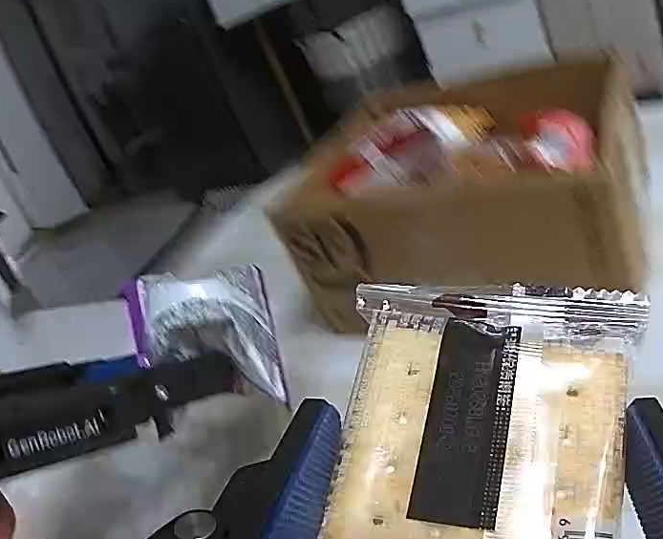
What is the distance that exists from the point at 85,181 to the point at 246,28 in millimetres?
1528

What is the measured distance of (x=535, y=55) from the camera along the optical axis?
153.2 centimetres

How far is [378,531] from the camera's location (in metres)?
0.12

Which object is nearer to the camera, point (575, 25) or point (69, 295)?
point (575, 25)

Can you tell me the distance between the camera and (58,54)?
2.52 metres

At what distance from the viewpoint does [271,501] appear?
0.09 m

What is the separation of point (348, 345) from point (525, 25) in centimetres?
138.4

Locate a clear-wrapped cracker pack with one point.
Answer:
(484,466)

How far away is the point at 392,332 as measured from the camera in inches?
5.86

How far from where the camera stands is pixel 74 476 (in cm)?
46.2

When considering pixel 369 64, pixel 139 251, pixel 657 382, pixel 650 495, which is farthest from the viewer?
pixel 139 251

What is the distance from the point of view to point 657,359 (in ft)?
0.89

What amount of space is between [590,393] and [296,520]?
7.3cm

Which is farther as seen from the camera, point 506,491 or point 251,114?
point 251,114

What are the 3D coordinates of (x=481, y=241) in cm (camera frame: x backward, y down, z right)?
(-29.7, -1.5, 7.8)

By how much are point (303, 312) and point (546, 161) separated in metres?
0.26

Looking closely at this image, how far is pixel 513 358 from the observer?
13.4 centimetres

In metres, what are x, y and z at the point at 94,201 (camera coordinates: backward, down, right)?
(-3.164, -0.377, -1.383)
